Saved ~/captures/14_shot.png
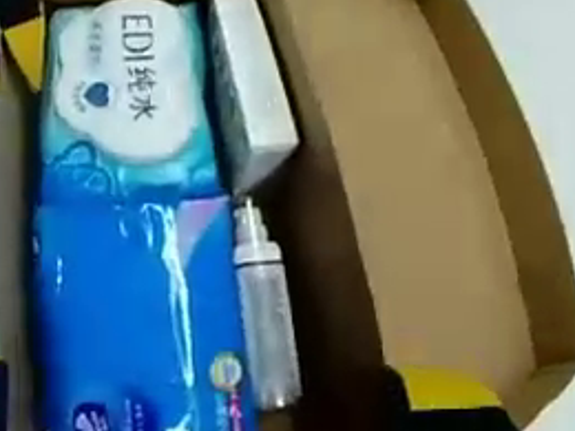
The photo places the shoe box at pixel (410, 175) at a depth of 9.8 inches.
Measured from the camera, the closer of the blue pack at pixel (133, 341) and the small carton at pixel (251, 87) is the blue pack.
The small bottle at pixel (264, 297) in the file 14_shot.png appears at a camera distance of 9.7 inches.
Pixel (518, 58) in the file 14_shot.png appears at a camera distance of 17.7 inches.
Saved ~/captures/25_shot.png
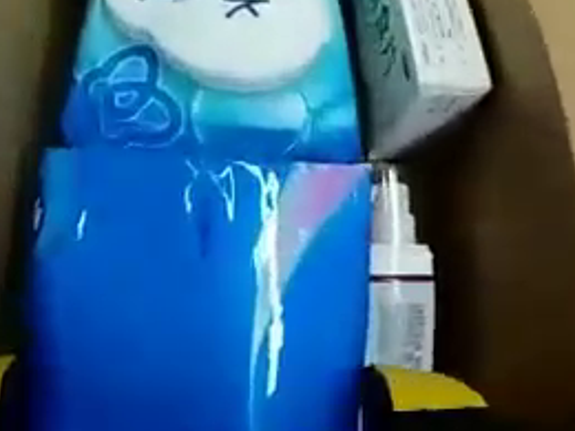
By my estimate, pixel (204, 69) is 5.0 inches from the camera.
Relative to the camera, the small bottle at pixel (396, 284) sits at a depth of 6.0 inches.
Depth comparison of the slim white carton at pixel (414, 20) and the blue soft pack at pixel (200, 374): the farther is the slim white carton.
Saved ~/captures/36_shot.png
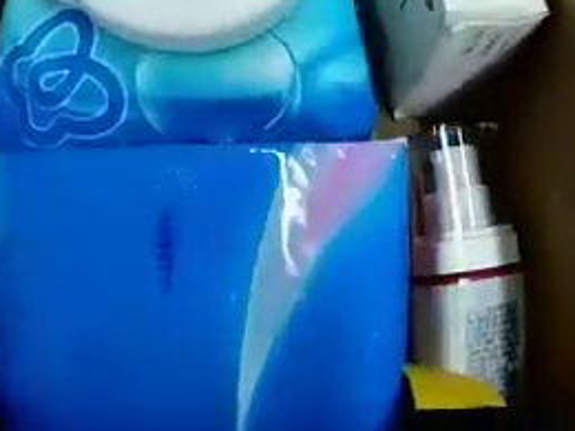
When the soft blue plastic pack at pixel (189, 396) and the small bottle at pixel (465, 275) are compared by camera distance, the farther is the small bottle.
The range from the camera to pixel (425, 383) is 3.8 inches.
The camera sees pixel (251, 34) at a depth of 3.6 inches.
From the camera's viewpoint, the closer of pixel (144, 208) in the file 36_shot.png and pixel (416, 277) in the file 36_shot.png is pixel (144, 208) in the file 36_shot.png.
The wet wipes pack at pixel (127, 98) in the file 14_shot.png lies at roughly 8.8 inches from the camera.
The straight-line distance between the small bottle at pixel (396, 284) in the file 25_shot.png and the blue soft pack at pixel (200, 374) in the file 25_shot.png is 2.9 inches.
